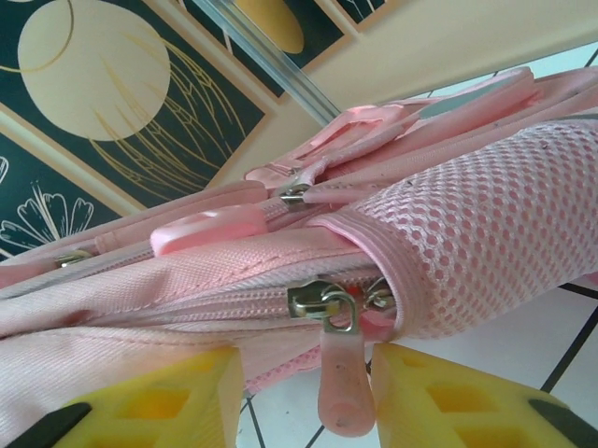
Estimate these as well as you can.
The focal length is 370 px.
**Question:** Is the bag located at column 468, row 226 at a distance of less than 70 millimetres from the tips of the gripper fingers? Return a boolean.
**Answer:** True

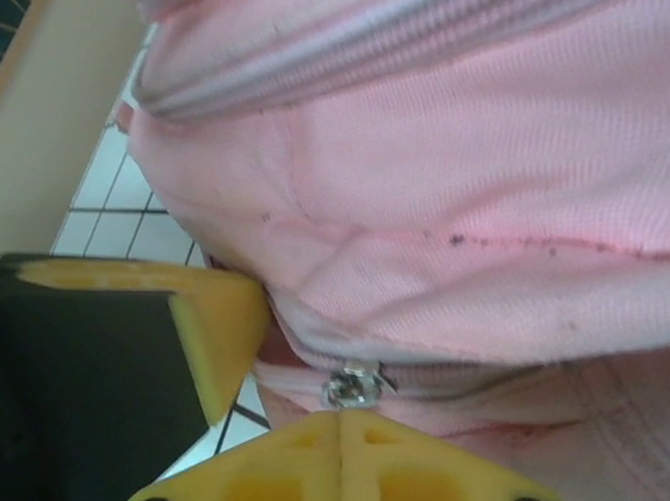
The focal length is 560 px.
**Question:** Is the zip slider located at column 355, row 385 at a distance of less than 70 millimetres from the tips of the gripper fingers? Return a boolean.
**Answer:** True

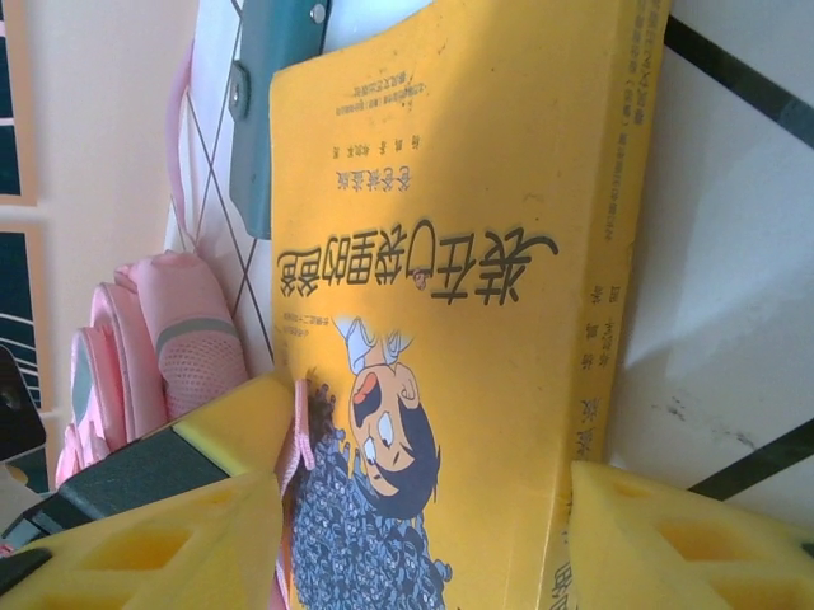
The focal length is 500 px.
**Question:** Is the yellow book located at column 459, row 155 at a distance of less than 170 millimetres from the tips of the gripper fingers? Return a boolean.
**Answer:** True

